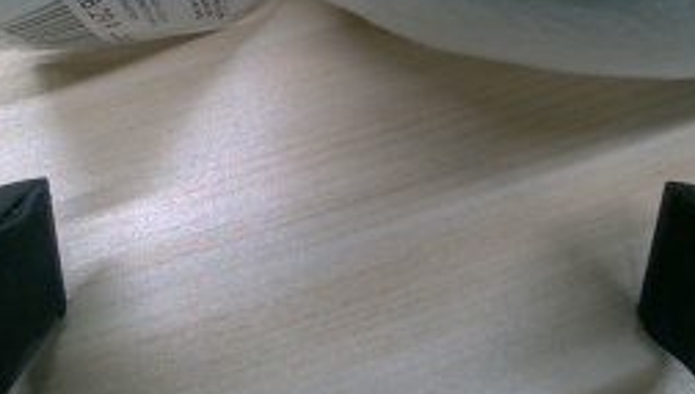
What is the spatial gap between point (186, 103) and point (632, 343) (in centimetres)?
9.3

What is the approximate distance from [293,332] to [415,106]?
51 millimetres

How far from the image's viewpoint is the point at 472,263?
0.11 meters

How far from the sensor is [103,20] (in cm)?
10.0

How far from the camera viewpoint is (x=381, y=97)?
0.12 meters

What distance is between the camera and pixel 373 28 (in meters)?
0.13

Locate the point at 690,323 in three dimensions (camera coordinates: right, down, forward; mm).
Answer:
(46, 17, 84)

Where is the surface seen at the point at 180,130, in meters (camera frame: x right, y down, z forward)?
(-0.033, -0.013, 0.115)

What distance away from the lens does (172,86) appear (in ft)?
0.39

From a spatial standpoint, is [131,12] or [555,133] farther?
[555,133]

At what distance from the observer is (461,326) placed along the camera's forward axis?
0.10 m

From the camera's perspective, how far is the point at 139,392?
0.314 ft

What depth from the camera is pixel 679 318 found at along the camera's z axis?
0.284ft

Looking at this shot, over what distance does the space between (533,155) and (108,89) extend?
86 millimetres

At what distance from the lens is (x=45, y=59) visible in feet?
0.39

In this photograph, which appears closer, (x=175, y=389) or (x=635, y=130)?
(x=175, y=389)

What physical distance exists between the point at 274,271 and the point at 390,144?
34 millimetres

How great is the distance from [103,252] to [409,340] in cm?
5.6

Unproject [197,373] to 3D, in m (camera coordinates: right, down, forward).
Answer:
(-0.025, 0.029, 0.098)

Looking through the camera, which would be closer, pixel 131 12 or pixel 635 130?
pixel 131 12

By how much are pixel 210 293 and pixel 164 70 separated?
0.05 m
